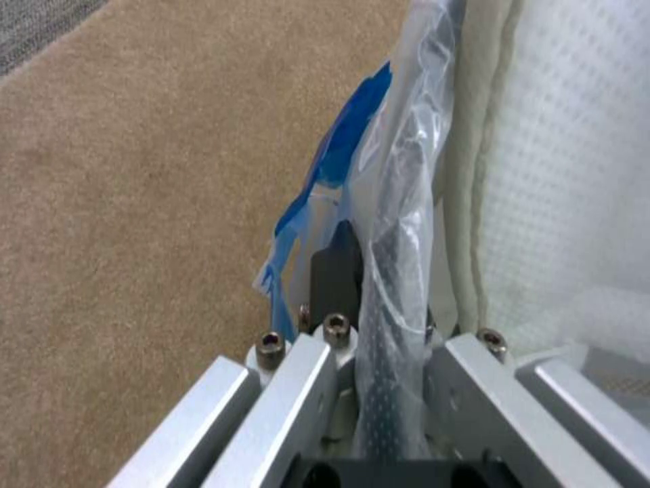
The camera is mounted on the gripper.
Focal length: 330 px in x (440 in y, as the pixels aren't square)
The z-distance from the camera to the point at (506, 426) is 6.9 cm.
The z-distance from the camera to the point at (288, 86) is 50.6 cm.
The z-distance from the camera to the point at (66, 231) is 34.5 cm.
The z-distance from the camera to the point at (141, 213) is 38.0 cm.
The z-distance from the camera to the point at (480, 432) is 7.7 cm.
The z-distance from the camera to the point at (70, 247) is 34.3 cm.
